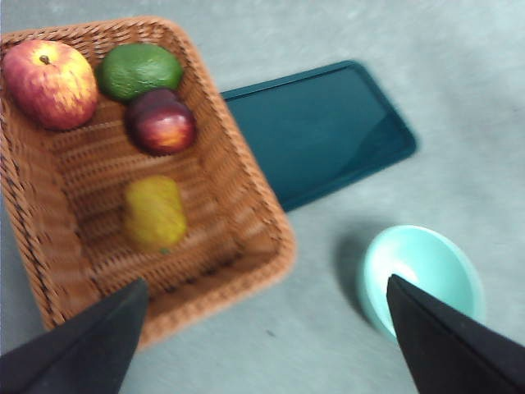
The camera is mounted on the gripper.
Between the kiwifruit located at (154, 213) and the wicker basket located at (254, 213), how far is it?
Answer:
8.9cm
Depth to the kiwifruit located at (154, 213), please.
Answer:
30.8cm
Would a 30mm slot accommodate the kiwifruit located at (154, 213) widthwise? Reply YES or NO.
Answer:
NO
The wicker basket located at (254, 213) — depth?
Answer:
34.6cm
